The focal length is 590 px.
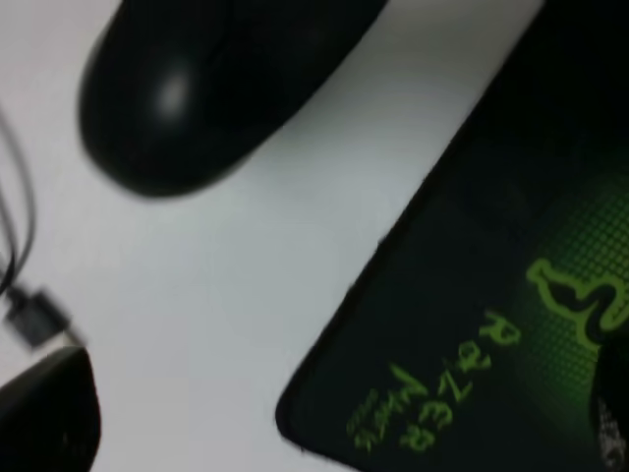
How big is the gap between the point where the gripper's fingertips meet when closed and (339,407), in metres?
0.130

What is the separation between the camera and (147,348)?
231 mm

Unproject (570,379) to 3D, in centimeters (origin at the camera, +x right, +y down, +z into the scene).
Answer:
(10.3, 5.8, 24.8)

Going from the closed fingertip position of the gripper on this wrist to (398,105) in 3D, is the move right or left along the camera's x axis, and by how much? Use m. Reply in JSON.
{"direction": "right", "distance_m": 0.023}

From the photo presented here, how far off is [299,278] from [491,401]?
0.099 m

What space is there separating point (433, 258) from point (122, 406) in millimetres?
138

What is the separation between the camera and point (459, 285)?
227 mm

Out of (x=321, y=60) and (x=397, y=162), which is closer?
(x=321, y=60)

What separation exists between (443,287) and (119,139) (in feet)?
0.419

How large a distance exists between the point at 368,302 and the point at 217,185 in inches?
2.83

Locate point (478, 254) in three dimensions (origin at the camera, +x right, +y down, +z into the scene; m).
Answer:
(0.058, 0.006, 0.222)

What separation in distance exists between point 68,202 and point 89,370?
10.5cm

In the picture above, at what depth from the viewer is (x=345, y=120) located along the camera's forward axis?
7.86 inches

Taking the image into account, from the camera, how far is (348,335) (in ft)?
0.765

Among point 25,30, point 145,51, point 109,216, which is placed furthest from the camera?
point 109,216

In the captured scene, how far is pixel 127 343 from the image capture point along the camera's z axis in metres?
0.230

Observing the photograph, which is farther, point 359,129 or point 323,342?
point 323,342

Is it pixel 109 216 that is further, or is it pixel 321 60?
pixel 109 216

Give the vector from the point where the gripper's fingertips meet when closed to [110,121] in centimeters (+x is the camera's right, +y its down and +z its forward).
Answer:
(-6.1, -6.2, 4.0)

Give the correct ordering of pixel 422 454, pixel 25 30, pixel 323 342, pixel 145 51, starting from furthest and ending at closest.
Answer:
pixel 422 454
pixel 323 342
pixel 25 30
pixel 145 51

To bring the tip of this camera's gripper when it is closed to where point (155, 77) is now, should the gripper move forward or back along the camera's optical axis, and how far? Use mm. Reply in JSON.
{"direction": "forward", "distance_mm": 29}

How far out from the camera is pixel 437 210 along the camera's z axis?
0.214 m

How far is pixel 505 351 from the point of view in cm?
24.0

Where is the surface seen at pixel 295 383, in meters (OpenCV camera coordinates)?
(-0.010, 0.059, 0.241)

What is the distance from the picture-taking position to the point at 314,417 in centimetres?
24.9

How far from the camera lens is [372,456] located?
26.0 cm

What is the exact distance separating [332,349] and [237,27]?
13.1cm
